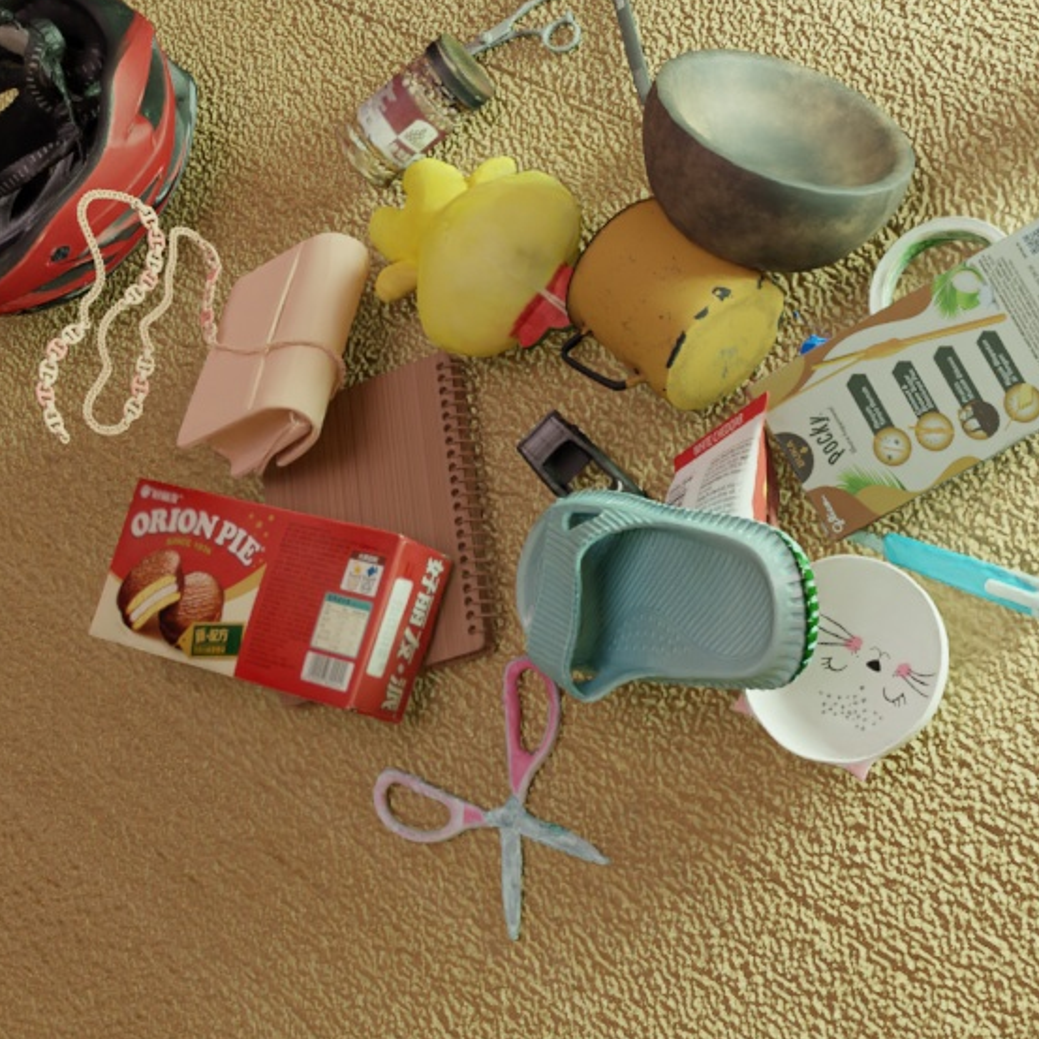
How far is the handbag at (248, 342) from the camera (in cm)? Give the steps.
Opposite edges: (49, 339), (332, 396)
Actual span across the view: about 18.9 cm
Span in pixels = sqrt((332 - 49)^2 + (396 - 339)^2) = 289 px
Focal length: about 1720 px
Depth = focal length * actual span / span in pixels = 1720 * 18.9 / 289 = 112.5 cm
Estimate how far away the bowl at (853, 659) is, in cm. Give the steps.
Opposite edges: (904, 571), (800, 758)
Actual span across the view: about 11.8 cm
Span in pixels = sqrt((904 - 800)^2 + (758 - 571)^2) = 214 px
Depth = focal length * actual span / span in pixels = 1720 * 11.8 / 214 = 94.8 cm
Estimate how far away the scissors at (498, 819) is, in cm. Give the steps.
Opposite edges: (387, 830), (557, 685)
Actual span across the view: about 13.7 cm
Span in pixels = sqrt((557 - 387)^2 + (830 - 685)^2) = 223 px
Depth = focal length * actual span / span in pixels = 1720 * 13.7 / 223 = 105.7 cm
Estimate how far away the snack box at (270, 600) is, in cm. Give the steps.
Opposite edges: (115, 550), (432, 639)
Actual span across the view: about 21.5 cm
Span in pixels = sqrt((432 - 115)^2 + (639 - 550)^2) = 329 px
Depth = focal length * actual span / span in pixels = 1720 * 21.5 / 329 = 112.4 cm
